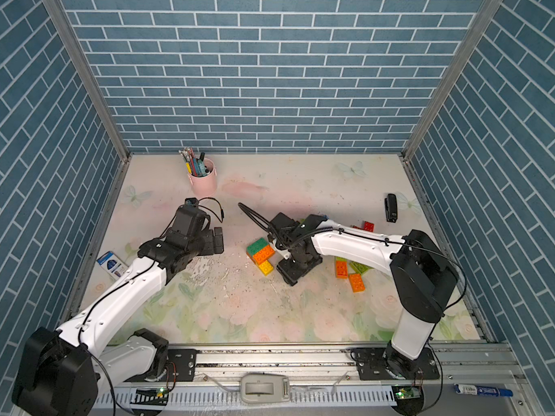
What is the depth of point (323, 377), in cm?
74.8
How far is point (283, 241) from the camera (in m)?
0.731
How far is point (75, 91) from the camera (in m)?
0.949
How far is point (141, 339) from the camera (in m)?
0.652
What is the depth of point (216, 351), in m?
0.784
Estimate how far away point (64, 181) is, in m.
0.875
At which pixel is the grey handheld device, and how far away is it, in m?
(255, 389), 0.699 m
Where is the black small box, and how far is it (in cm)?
(389, 204), 104.4 cm
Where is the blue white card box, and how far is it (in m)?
(103, 258), 0.923 m
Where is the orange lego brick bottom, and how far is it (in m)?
(357, 284), 0.873 m
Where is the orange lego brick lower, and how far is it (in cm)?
(341, 269), 90.8 cm
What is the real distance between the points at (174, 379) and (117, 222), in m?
0.538
